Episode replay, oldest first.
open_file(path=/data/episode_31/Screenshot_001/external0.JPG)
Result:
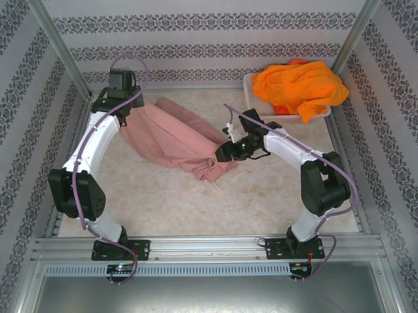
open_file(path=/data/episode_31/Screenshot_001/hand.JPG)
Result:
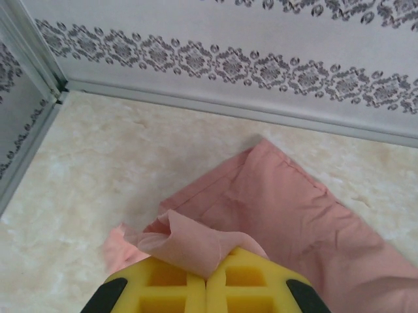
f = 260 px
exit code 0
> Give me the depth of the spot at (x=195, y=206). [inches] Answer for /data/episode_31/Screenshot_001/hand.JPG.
14.5
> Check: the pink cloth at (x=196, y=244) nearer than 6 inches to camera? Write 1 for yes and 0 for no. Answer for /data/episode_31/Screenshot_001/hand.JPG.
1
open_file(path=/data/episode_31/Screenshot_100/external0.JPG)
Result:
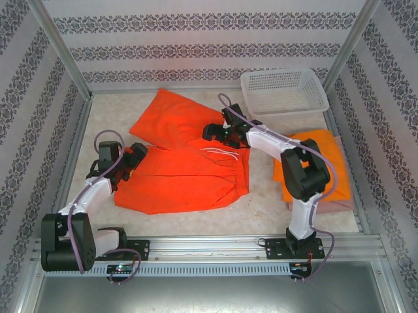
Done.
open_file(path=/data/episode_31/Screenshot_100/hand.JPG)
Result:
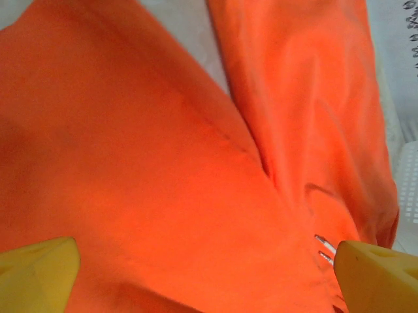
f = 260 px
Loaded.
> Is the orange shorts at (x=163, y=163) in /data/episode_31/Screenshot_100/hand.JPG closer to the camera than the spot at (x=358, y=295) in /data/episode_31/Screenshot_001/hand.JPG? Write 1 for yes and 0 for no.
1
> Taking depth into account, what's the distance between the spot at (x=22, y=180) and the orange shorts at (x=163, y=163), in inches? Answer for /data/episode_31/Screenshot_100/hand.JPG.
3.0
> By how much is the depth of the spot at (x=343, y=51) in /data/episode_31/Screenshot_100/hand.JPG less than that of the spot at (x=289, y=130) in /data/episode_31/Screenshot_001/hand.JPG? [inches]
5.5
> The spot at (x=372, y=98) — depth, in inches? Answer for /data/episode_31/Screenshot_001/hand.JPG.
16.0
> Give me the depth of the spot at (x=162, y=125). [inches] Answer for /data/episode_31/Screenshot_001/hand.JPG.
17.0
